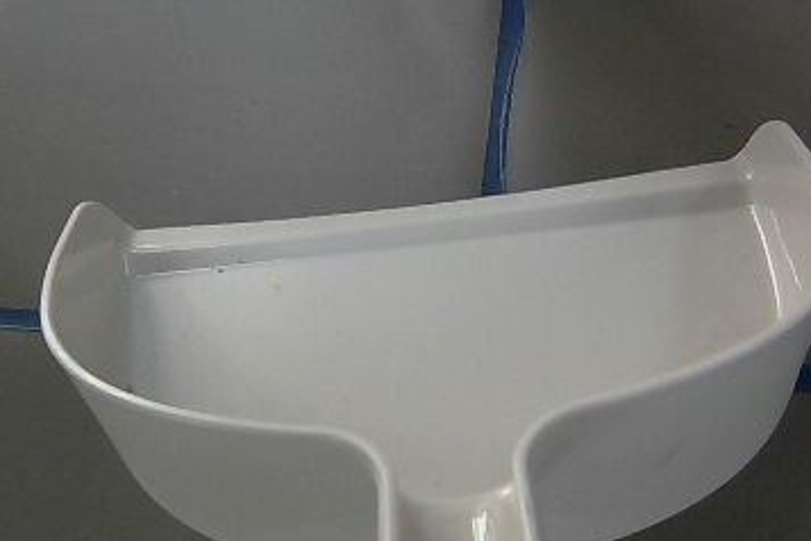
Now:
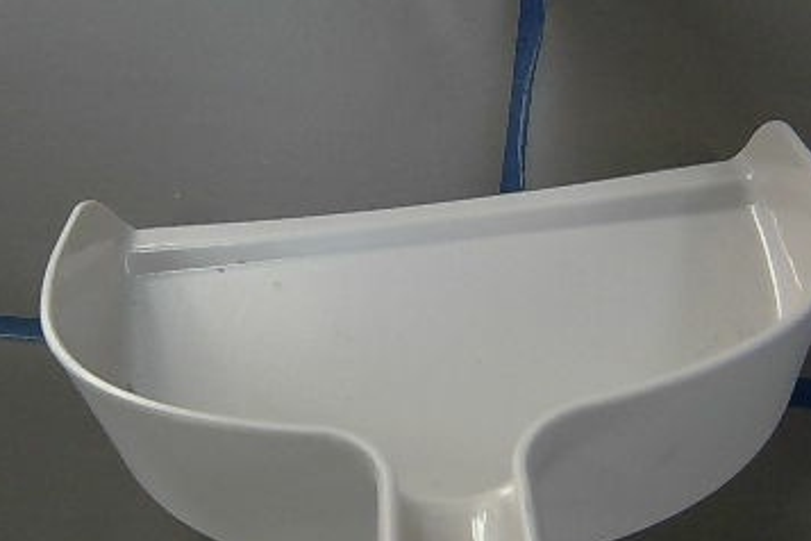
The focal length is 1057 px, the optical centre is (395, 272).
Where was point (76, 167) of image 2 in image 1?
[77, 166]
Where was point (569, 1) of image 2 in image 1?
[548, 5]
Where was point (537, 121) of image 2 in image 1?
[518, 120]
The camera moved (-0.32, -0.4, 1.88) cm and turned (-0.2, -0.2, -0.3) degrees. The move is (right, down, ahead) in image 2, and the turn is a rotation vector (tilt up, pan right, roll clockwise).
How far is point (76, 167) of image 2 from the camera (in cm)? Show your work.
In image 1: (77, 166)
Lens distortion: small
With the camera's turn undone = (77, 166) rotated by (0.2, 0.2, 0.3) degrees = (81, 161)
Parallax in y = 161 - 167 = -6 px, too small to triangulate
Estimated depth ≈ 41.6 cm
